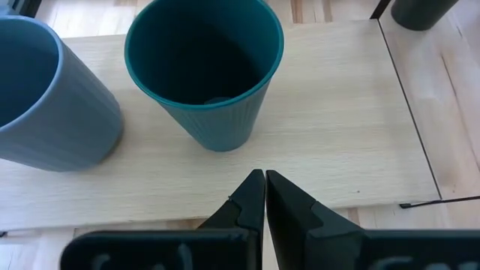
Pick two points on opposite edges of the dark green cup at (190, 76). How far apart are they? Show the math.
Actual size ≈ 7.0 cm
Edge pixels: (130, 76), (273, 76)
Size in the image = 273 - 130 = 143 px
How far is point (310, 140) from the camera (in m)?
0.220
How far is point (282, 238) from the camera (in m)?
0.076
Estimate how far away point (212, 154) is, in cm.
21.6
